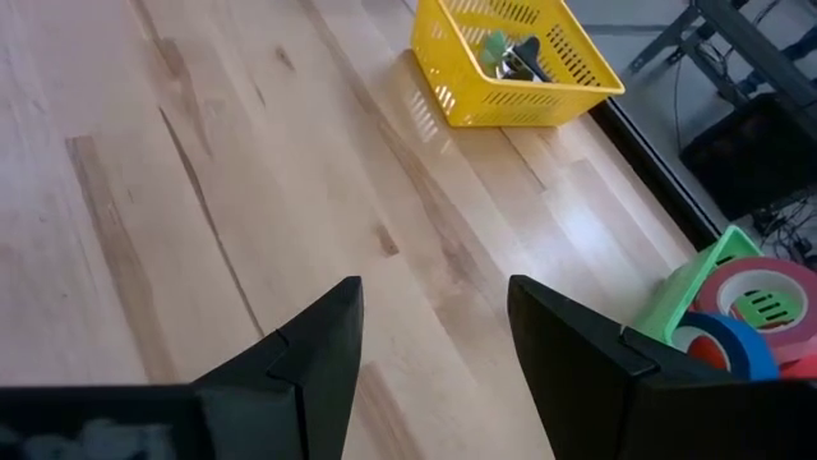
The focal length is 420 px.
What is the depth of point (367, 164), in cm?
25.8
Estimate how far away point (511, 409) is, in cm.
21.7
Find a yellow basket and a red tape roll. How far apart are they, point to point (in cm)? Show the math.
Yellow basket: at (483, 101), depth ~ 28.1 cm
Red tape roll: at (753, 274), depth ~ 26.6 cm
Gap in the image plane ~ 20.8 cm
Depth gap = 28.1 - 26.6 = 1.5 cm
Total distance = sqrt(gap in the image plane**2 + depth gap**2) = sqrt(20.8**2 + 1.5**2) = 20.9 cm
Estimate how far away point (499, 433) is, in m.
0.208
